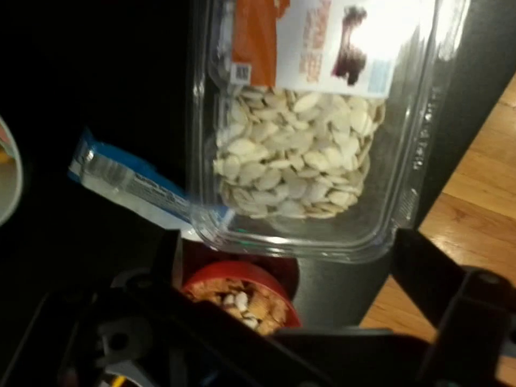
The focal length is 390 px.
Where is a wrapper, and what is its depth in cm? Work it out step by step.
Location: (131, 182)
Endpoints: (126, 207), (149, 164)
Size in pixels = √((149 - 126)² + (207 - 164)²) = 49 px
True size ≈ 4.2 cm
Distance = focal length × true size / size in pixels = 390 × 4.2 / 49 = 33.4 cm
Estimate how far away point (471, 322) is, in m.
0.09
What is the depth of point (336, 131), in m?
0.26
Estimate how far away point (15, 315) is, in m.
0.41
